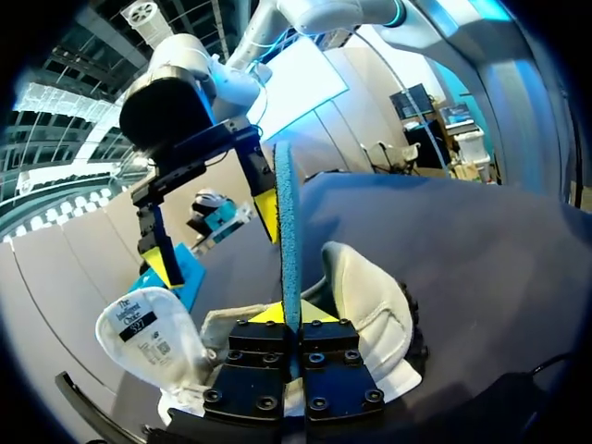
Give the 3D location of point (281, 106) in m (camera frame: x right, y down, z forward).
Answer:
(-0.124, -1.144, 1.621)

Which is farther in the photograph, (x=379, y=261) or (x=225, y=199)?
(x=225, y=199)

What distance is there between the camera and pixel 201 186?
2208 millimetres

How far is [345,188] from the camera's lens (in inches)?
22.45

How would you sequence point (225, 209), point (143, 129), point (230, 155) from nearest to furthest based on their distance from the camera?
point (143, 129) → point (225, 209) → point (230, 155)

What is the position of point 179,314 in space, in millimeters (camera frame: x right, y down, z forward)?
(-86, 66, 118)

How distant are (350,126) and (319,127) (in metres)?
0.367

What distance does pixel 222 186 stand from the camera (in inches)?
88.00

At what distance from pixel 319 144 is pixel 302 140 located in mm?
204

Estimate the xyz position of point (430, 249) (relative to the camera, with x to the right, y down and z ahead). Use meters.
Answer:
(0.167, 0.028, 0.198)

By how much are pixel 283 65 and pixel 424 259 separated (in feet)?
6.405

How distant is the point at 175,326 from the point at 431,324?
0.213 meters

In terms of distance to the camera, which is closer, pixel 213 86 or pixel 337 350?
pixel 337 350

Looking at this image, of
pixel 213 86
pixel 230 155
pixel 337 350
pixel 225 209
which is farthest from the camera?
pixel 230 155

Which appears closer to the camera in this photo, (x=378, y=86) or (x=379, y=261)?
(x=379, y=261)

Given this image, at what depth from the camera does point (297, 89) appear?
4.812 ft

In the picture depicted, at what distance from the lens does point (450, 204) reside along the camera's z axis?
9.12 inches

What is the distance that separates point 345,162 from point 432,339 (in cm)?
224.1

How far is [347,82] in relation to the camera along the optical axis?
1.798 metres

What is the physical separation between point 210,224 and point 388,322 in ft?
6.402

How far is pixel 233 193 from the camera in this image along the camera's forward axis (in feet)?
7.471

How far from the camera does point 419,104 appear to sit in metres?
1.547

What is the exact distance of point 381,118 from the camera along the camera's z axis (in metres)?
1.978
